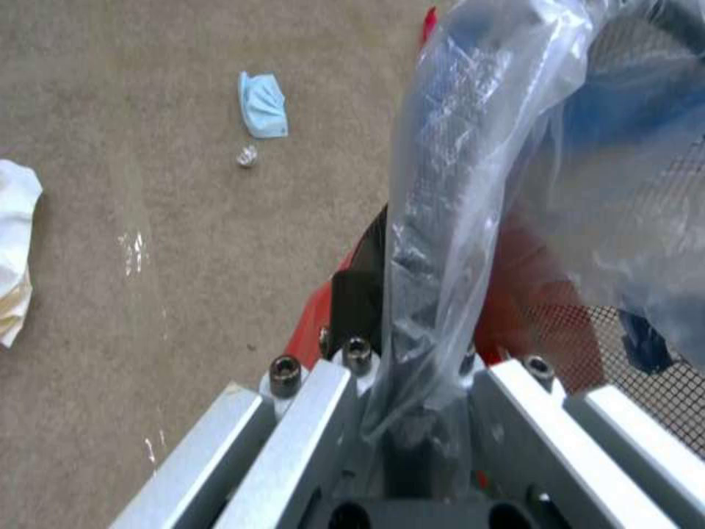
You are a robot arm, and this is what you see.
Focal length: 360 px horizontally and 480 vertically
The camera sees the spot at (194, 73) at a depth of 67.0cm.
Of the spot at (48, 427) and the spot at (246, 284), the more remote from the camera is the spot at (246, 284).
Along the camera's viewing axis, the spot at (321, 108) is 71.4cm out.
